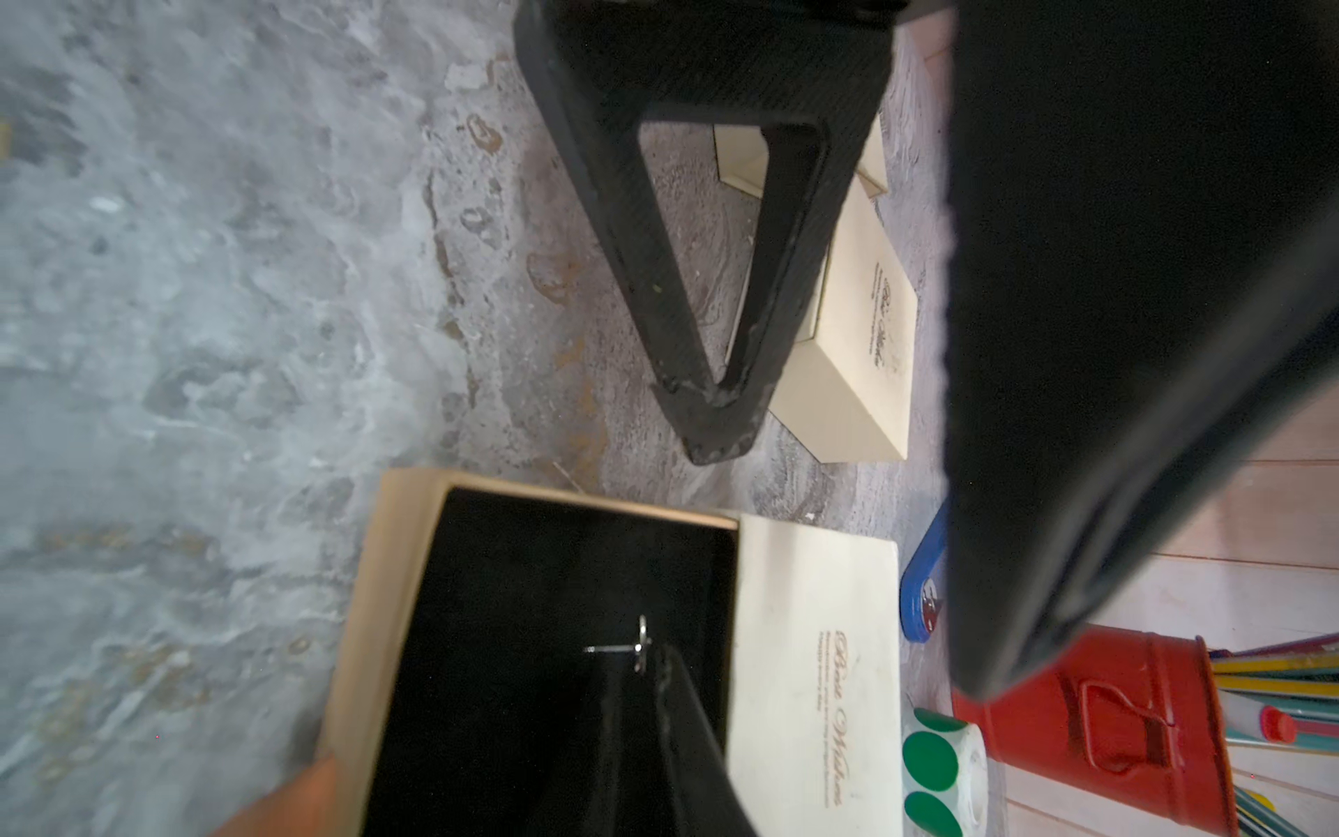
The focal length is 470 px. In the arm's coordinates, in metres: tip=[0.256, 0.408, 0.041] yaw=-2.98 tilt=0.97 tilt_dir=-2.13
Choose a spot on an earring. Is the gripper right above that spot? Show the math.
Earring: at (639, 646)
Where the gripper would land: (640, 677)
Error right in the picture ≈ 0.000 m
Error up in the picture ≈ 0.005 m
Picture right, in the arm's axes = (cos(yaw), sin(yaw)) = (cos(-2.98), sin(-2.98)) = (-0.987, -0.161)
Picture up, in the arm's axes = (-sin(yaw), cos(yaw)) = (0.161, -0.987)
Move = error right * picture right + error up * picture up = 0.000 * (-0.987, -0.161) + 0.005 * (0.161, -0.987) = (0.001, -0.005) m
Target = tip + move = (0.256, 0.408) + (0.001, -0.005) = (0.257, 0.403) m
Distance to move = sqrt(0.001^2 + (-0.005)^2) = 0.005 m
Lined up (within 0.02 m)? 0.005 < 0.02, so yes
